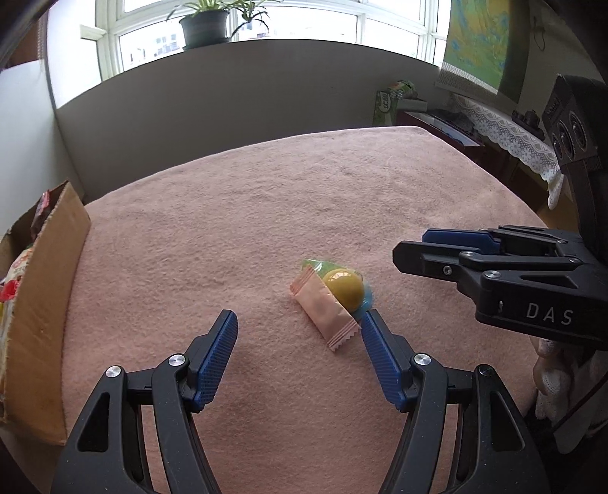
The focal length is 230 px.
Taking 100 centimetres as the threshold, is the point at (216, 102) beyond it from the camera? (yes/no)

No

